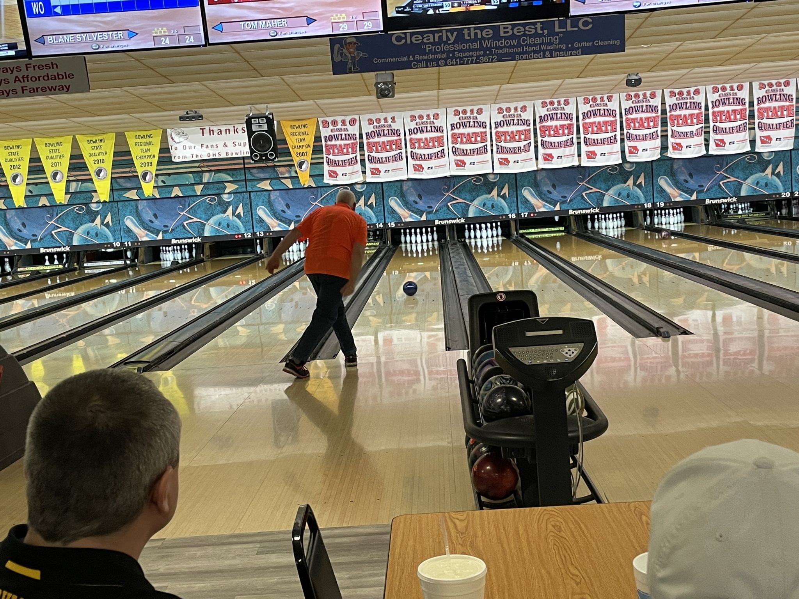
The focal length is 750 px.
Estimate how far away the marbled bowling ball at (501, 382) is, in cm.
244.7
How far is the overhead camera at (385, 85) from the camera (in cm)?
650.8
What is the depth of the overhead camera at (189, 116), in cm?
921.1
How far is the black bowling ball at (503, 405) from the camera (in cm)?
233.6
